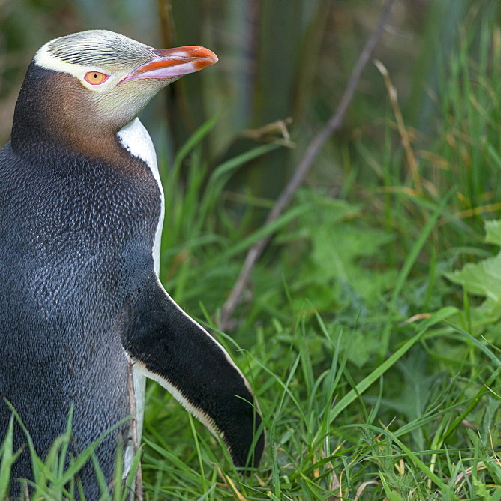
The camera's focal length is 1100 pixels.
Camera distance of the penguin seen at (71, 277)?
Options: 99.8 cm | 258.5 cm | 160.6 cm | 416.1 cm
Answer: 99.8 cm
